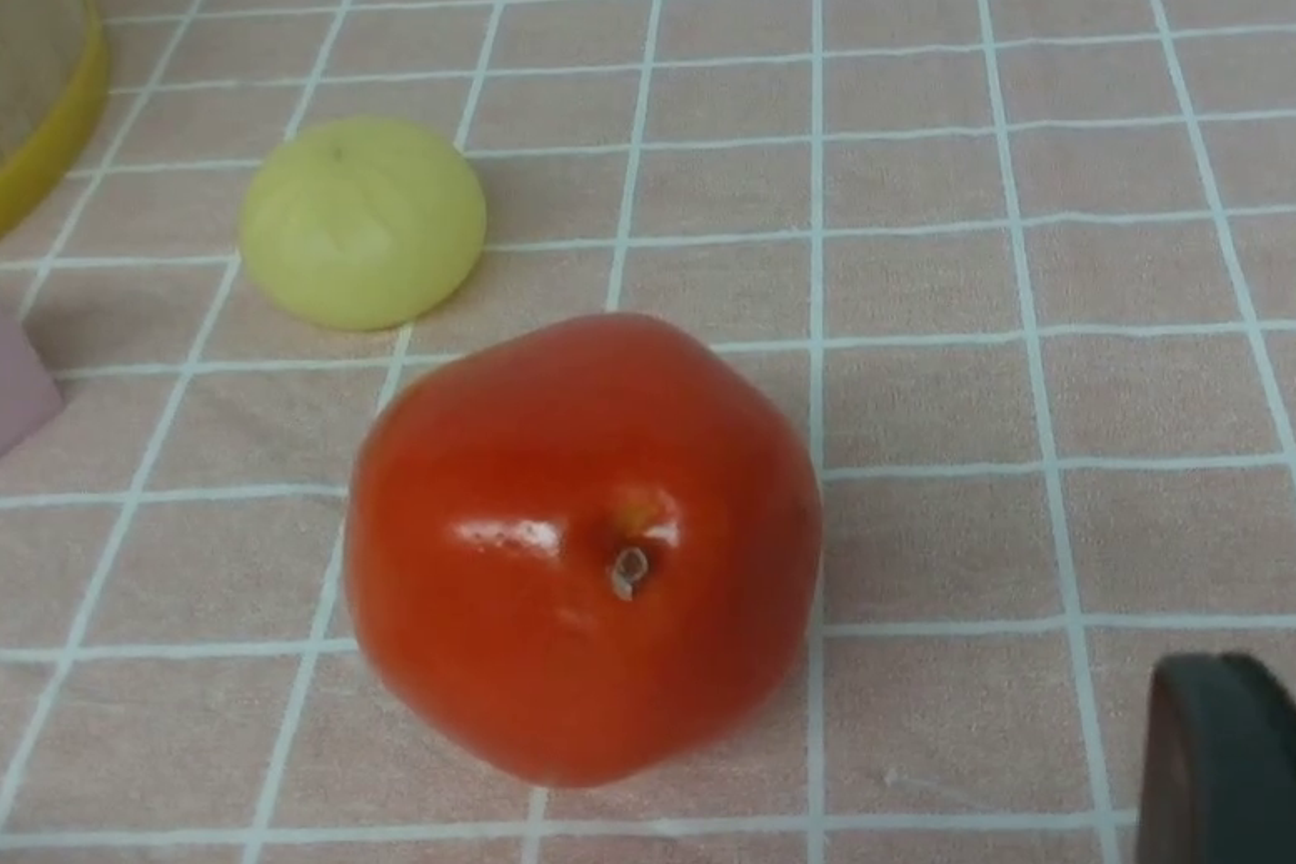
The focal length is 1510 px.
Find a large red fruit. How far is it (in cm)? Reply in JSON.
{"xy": [586, 487], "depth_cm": 22.0}
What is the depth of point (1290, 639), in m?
0.280
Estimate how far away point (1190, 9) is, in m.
0.430
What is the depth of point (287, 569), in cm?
30.9
